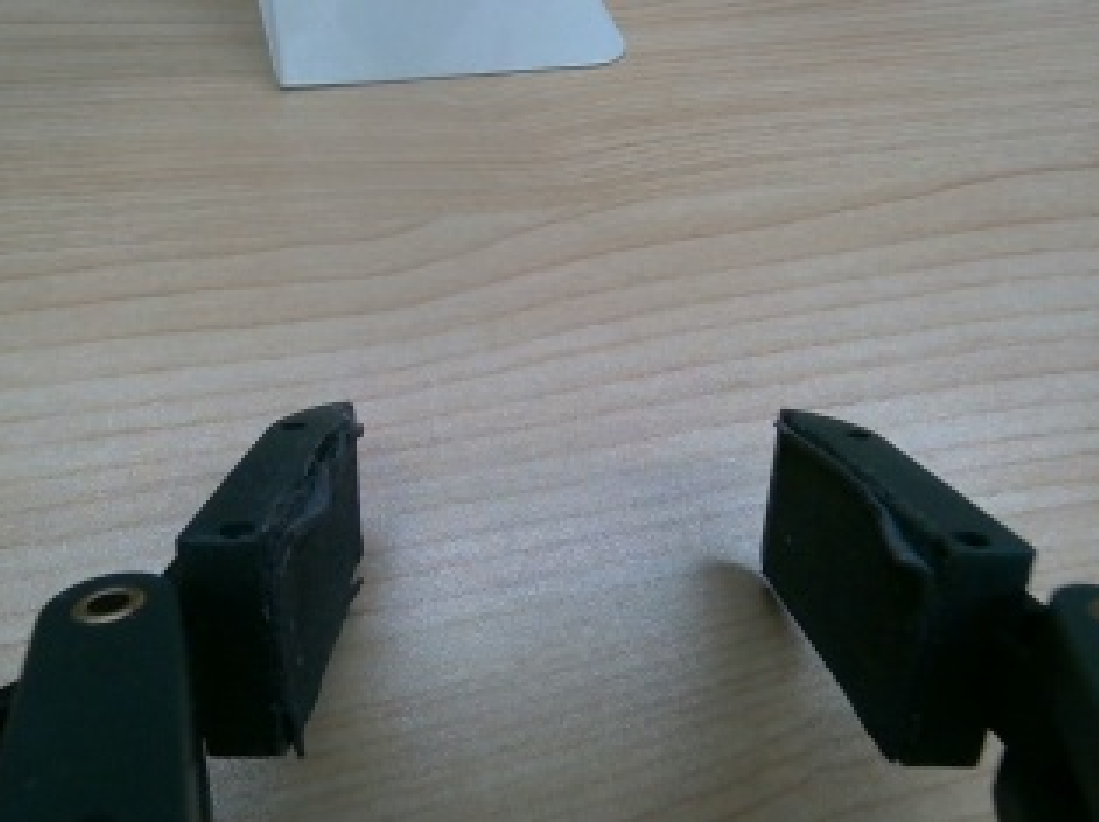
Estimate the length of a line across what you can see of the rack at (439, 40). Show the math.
Real size ≈ 8.6 cm
Opposite edges: (267, 43), (624, 43)
Apparent size = 624 - 267 = 357 px
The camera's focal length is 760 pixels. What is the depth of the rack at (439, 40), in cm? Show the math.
Depth = focal length × real size / apparent size = 760 × 8.6 / 357 = 18.3 cm
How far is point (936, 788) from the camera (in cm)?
9.2
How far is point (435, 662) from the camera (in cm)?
10.0
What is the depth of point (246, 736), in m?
0.070
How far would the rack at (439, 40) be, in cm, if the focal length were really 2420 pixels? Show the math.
Depth = focal length × real size / apparent size = 2420 × 8.6 / 357 = 58.3 cm
